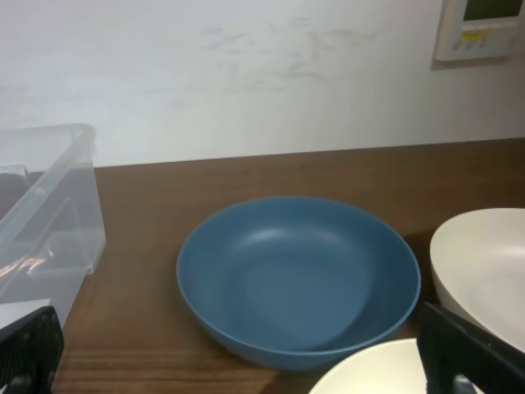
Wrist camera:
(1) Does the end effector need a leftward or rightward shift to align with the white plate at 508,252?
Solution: right
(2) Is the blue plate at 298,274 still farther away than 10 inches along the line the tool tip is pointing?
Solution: no
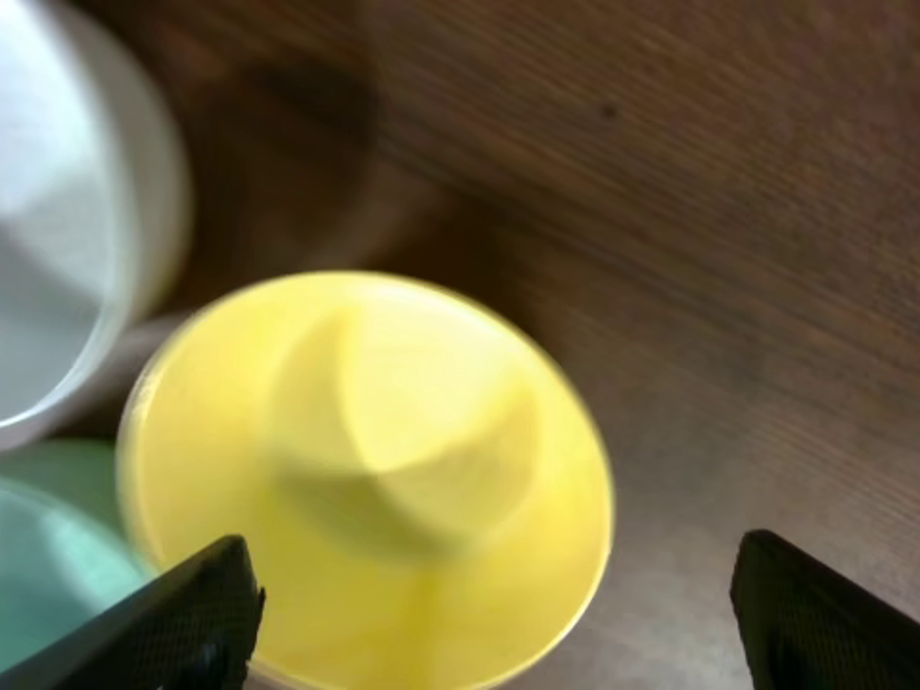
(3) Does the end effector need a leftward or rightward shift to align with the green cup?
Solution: left
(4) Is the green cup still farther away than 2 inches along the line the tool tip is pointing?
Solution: yes
